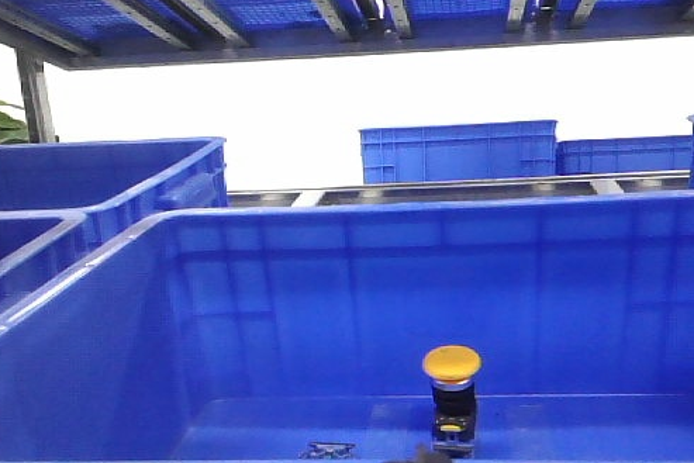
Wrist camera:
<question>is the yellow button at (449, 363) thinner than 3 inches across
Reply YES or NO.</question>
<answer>YES.</answer>
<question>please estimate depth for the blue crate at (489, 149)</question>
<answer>60.5 inches.</answer>
